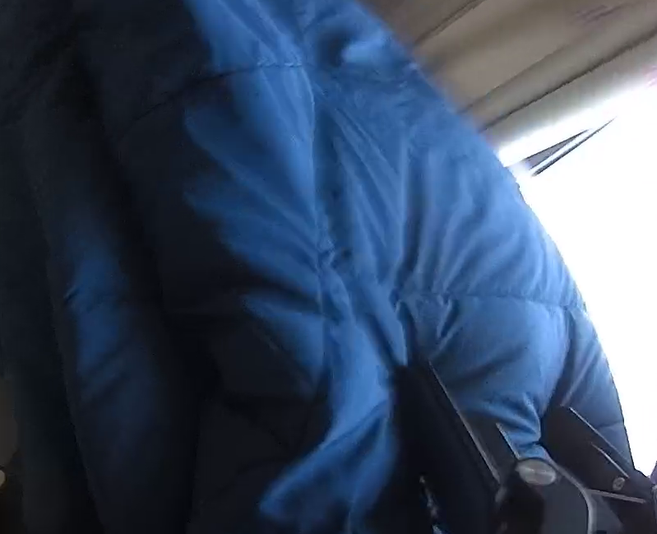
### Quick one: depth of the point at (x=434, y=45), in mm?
729

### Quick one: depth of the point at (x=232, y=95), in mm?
93

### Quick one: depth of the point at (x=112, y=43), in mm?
96

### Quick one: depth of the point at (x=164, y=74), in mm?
92

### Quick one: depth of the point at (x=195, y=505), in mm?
78

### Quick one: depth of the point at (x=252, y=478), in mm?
79

